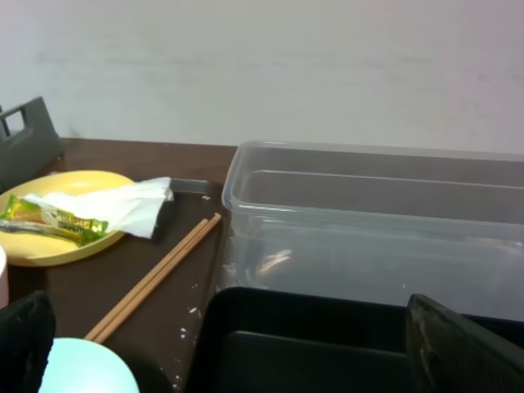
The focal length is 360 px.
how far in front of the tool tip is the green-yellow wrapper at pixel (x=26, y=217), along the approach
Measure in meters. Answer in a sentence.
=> The along-axis distance from the fingertips to the green-yellow wrapper at pixel (x=26, y=217) works out to 0.27 m.
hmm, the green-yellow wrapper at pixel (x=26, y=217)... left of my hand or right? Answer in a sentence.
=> Relative to the gripper, the green-yellow wrapper at pixel (x=26, y=217) is on the left.
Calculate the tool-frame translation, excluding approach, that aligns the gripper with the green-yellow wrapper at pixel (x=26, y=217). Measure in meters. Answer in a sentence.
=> To center the green-yellow wrapper at pixel (x=26, y=217) on the tool axis, the gripper moves 0.22 m to the left and 0.12 m down.
